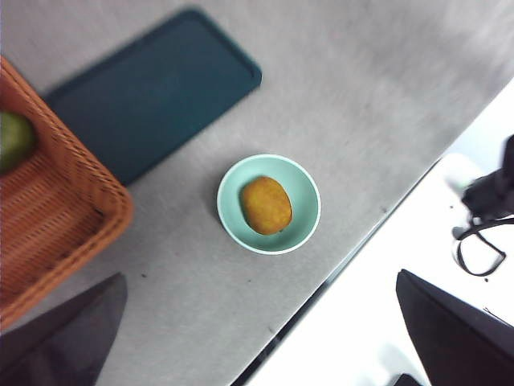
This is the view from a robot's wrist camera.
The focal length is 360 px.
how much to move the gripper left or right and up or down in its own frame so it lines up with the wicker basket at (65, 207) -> 22.9 cm left, 9.2 cm down
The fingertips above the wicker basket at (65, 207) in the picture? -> nope
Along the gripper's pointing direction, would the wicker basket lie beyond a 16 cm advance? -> yep
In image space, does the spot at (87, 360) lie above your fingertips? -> nope
